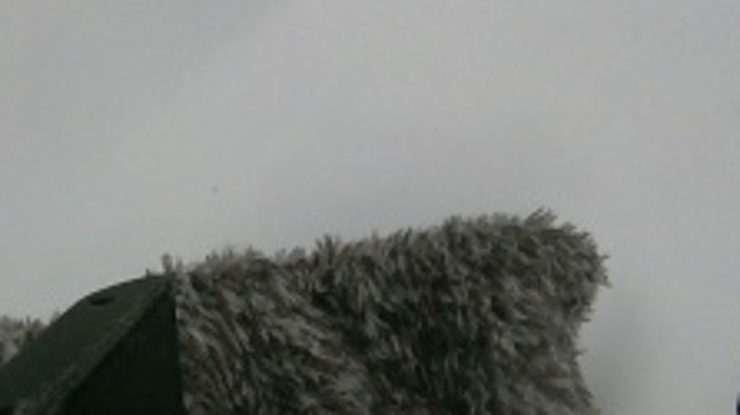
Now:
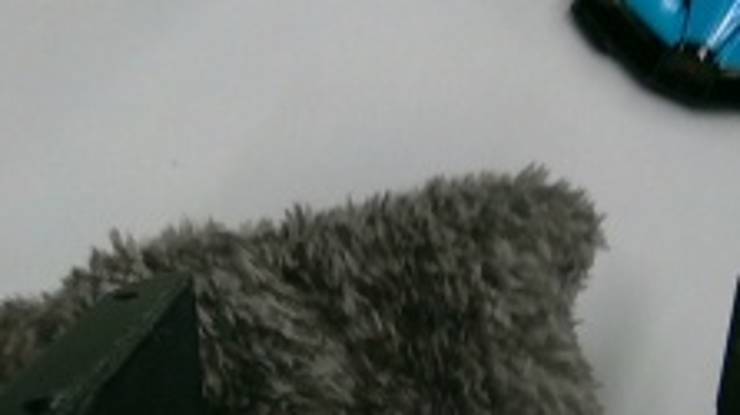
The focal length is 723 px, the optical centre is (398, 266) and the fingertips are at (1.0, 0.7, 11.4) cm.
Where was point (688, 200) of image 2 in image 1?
[692, 241]
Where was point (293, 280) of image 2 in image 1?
[321, 304]
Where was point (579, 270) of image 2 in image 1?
[581, 305]
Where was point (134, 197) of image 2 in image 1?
[177, 220]
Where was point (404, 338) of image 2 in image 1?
[419, 361]
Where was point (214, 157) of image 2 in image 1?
[252, 187]
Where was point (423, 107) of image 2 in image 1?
[446, 147]
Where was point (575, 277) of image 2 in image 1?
[578, 311]
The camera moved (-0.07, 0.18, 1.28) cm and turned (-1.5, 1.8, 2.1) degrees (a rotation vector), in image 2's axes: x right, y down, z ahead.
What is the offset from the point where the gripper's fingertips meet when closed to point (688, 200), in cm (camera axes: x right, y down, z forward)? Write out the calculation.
Same point in image 1: (692, 241)
Lens distortion: small
Without the rotation = (692, 241) rotated by (1.5, -1.8, -2.1) degrees = (665, 212)
Parallax in x = 665 − 688 = -23 px
Pixels from centre = 665 − 398 = 267 px
Depth = (focal length × move right − pixels from centre × move ahead) / parallax = (723 × (-0.07) − 267 × 1.28) / (-23) = (-50.61 − 341.76) / (-23) = -392.37 / (-23) = 17.1 cm
Right of the camera = (x − centre x) × depth / focal length = (688 − 398) × 17.1 / 723 = 6.9 cm
Down from the camera = (y − centre y) × depth / focal length = (200 − 266) × 17.1 / 723 = -1.6 cm
Offset = (right, down, depth) − fingertips = (6.9, -1.6, 17.1) − (1.0, 0.7, 11.4) = (5.9, -2.3, 5.7) cm
Would closing now pinch that exact spot? no
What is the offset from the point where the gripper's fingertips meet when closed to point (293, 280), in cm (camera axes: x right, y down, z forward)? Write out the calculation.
Same point in image 1: (321, 304)
Lens distortion: small
Without the rotation = (321, 304) rotated by (1.5, -1.8, -2.1) degrees = (299, 288)
Parallax in y = 288 − 280 = 8 px, too small to triangulate
Estimated depth ≈ 12.0 cm
Right of the camera = (x − centre x) × depth / focal length = (293 − 398) × 12.0 / 723 = -1.7 cm
Down from the camera = (y − centre y) × depth / focal length = (280 − 266) × 12.0 / 723 = 0.2 cm
Offset = (right, down, depth) − fingertips = (-1.7, 0.2, 12.0) − (1.0, 0.7, 11.4) = (-2.7, -0.5, 0.6) cm
Would closing now pinch that exact spot? maybe
